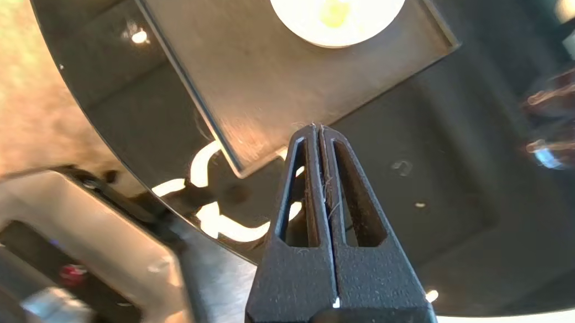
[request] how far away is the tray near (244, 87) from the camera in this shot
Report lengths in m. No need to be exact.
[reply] Roughly 0.35 meters from the viewpoint.
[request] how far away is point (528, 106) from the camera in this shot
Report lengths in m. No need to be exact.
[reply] Roughly 0.34 meters from the viewpoint.
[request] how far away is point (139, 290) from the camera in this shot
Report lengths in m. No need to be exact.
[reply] Roughly 0.58 meters from the viewpoint.
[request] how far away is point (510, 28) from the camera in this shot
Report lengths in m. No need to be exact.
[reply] Roughly 0.34 meters from the viewpoint.
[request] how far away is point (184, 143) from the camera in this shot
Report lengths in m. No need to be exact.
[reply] Roughly 0.36 meters from the viewpoint.
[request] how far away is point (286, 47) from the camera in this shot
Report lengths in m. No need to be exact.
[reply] Roughly 0.35 meters from the viewpoint.
